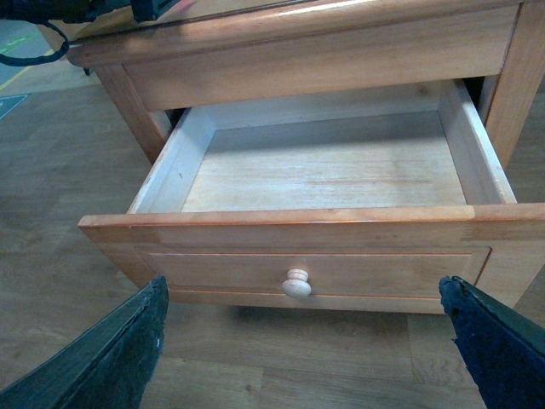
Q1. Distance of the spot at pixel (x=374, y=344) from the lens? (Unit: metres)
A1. About 0.565 metres.

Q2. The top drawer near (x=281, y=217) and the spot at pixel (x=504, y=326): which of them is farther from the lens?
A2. The top drawer near (x=281, y=217).

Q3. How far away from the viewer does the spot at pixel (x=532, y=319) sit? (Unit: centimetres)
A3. About 54.1 centimetres.

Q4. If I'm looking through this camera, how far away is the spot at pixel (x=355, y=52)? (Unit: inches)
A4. About 12.4 inches.

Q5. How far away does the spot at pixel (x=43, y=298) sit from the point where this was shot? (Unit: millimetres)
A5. About 793 millimetres.

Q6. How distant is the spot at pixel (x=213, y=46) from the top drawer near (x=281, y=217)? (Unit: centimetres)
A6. About 18.7 centimetres.

